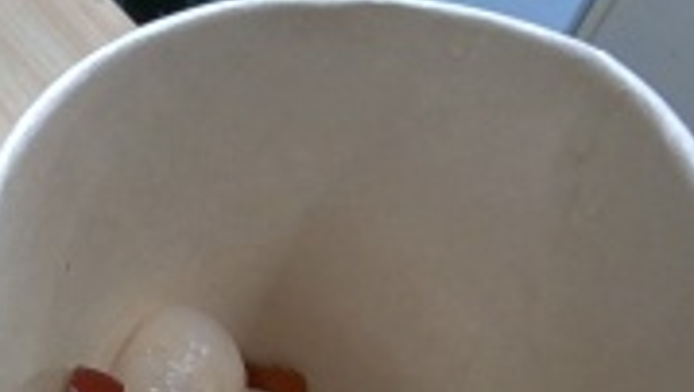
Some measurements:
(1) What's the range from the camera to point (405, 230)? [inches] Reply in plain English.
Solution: Close to 4.9 inches.
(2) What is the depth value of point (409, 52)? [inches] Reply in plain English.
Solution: 4.0 inches, roughly.
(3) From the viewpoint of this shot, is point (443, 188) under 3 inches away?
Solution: No
